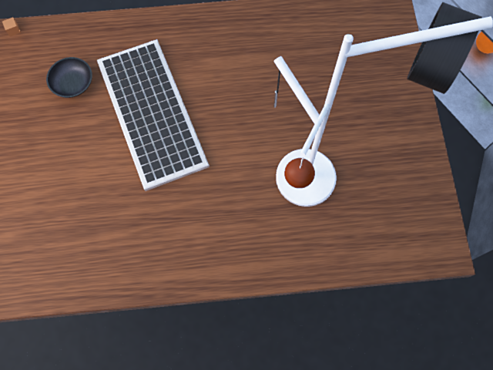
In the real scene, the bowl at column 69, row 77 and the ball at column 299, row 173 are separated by 24 inches, point to point.
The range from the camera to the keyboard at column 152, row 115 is 42 inches.
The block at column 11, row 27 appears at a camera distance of 45 inches.
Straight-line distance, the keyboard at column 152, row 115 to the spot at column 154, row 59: 5 inches.
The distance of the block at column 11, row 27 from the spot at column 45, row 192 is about 14 inches.
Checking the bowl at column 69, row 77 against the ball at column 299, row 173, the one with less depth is the ball.
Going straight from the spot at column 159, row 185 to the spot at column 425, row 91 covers 22 inches.
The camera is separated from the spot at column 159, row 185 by 41 inches.
